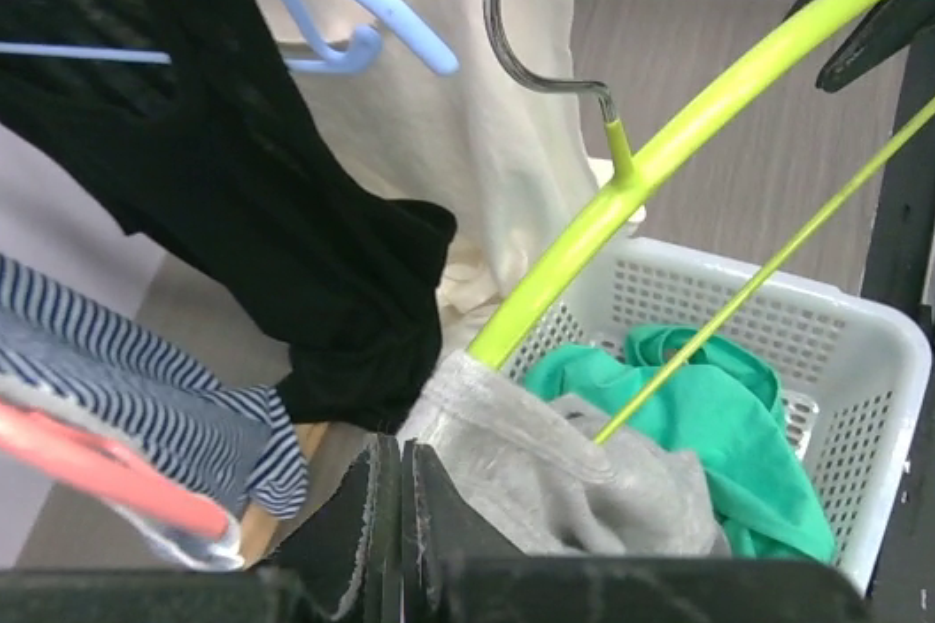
which direction does the smooth green rod near column 815, row 22 need to be dragged to reach the grey cloth near column 560, row 494, right or left? Format: JSON
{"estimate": "left"}

Hey, in this wrist-cam shot, is the smooth green rod near column 815, row 22 down or up from the grey cloth near column 560, row 494? Format: JSON
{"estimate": "up"}

